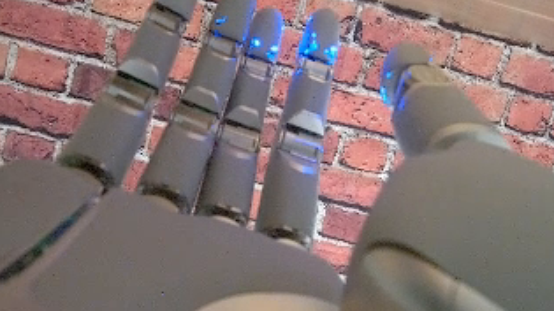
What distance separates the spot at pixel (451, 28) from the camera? The spot at pixel (451, 28) sits 705 mm from the camera.
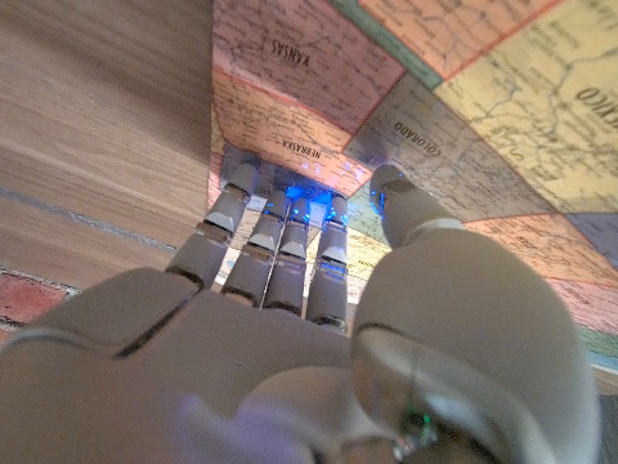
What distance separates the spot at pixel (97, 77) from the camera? The spot at pixel (97, 77) sits 133 mm from the camera.
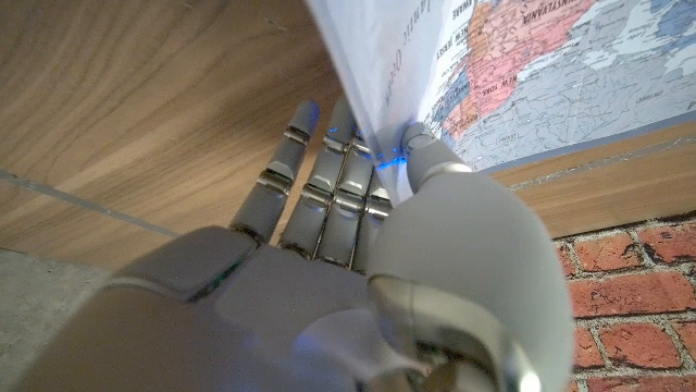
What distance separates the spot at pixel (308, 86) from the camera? The spot at pixel (308, 86) sits 172 mm from the camera.
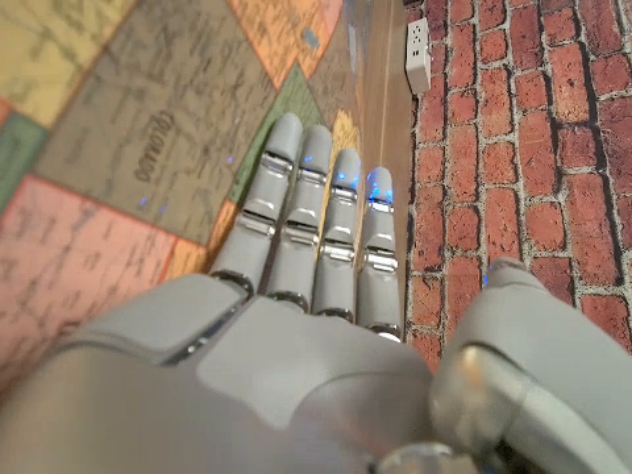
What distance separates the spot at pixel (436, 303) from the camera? The spot at pixel (436, 303) sits 519 mm from the camera.
